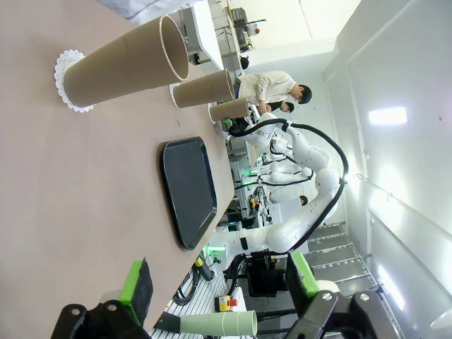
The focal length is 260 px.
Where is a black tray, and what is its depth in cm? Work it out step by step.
Location: (184, 164)
Edge pixels: (179, 140), (200, 238)
Span in the image = √((200 − 179)² + (238 − 140)²) = 100 px
True span ≈ 27.5 cm
Depth = focal length × true span / span in the image = 260 × 27.5 / 100 = 71.5 cm
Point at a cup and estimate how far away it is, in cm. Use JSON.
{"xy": [146, 59], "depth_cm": 24.7}
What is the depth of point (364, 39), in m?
2.678
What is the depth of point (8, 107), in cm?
19.2
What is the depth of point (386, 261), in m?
3.128
